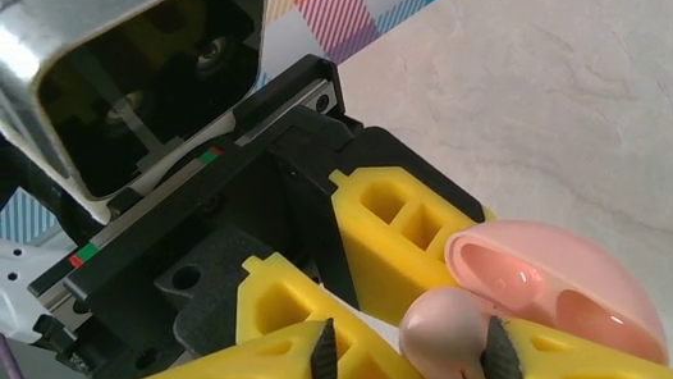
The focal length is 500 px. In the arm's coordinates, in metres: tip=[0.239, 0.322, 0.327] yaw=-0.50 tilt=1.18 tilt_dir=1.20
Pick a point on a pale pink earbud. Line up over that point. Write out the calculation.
Pale pink earbud: pixel (443, 342)
Going straight down, the gripper lands at: (430, 367)
Gap right in the image ≈ 0.006 m
Gap up in the image ≈ 0.002 m
Image right, in the arm's axes = (cos(yaw), sin(yaw)) = (cos(-0.50), sin(-0.50)) = (0.878, -0.479)
Image up, in the arm's axes = (-sin(yaw), cos(yaw)) = (0.479, 0.878)
Move = gap right * image right + gap up * image up = 0.006 * (0.878, -0.479) + 0.002 * (0.479, 0.878) = (0.006, -0.001) m
Goal = tip + move = (0.239, 0.322) + (0.006, -0.001) = (0.245, 0.321) m
Length of the move = sqrt(0.006^2 + (-0.001)^2) = 0.006 m
Lined up already (within 0.02 m)? 0.006 < 0.02, so yes
